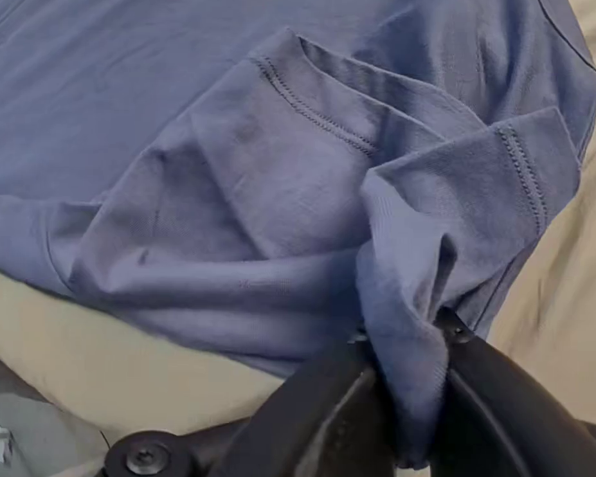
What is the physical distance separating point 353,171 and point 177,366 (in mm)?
105

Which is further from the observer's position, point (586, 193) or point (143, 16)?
point (143, 16)

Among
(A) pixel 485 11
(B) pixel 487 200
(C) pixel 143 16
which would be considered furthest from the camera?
(C) pixel 143 16

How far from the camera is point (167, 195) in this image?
147 millimetres

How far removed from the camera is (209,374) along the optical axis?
139mm

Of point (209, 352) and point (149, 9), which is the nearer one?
point (209, 352)

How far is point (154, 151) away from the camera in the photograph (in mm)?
145

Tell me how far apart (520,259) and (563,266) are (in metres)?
0.019

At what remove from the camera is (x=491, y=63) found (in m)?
0.129

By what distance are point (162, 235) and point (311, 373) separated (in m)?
0.093

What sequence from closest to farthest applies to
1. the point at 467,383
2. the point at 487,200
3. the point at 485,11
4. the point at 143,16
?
1. the point at 467,383
2. the point at 487,200
3. the point at 485,11
4. the point at 143,16

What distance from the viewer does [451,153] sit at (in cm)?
10.7

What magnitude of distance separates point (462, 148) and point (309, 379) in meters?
0.083

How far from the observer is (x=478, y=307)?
0.114m

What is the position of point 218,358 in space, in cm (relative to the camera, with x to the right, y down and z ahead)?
(-3.2, 4.7, 14.0)

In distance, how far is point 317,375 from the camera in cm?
8.1

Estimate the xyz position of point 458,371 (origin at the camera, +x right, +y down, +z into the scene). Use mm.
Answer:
(33, 31, 73)

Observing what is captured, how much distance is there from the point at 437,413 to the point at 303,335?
60 millimetres

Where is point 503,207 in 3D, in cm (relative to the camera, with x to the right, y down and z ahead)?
(6.8, -0.8, 10.9)

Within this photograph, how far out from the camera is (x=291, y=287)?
0.127 m

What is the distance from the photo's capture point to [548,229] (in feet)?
0.376

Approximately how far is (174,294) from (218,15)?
5.62 inches

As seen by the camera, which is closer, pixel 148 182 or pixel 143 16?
pixel 148 182
